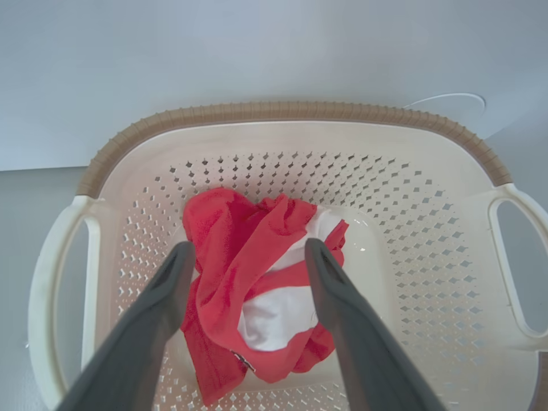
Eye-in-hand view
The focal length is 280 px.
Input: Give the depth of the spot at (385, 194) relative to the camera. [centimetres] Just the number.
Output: 26.4
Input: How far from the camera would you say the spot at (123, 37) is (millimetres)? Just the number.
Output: 164
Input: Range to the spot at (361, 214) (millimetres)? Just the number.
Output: 297
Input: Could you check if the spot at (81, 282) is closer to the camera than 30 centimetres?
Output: yep
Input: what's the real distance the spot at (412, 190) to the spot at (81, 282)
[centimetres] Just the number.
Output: 29.1
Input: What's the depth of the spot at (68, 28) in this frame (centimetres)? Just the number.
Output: 15.1
